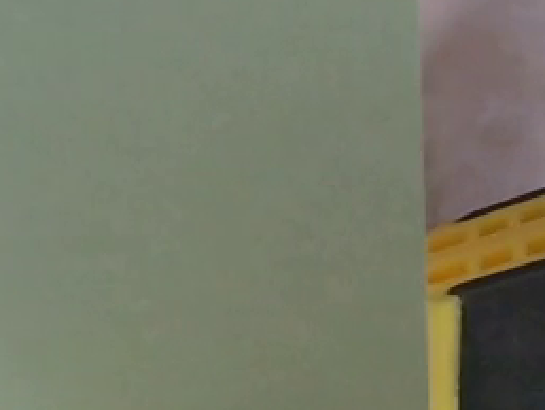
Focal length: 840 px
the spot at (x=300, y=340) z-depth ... 9 cm.
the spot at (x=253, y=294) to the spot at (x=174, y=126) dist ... 2 cm.
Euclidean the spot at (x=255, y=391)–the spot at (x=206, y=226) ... 2 cm.
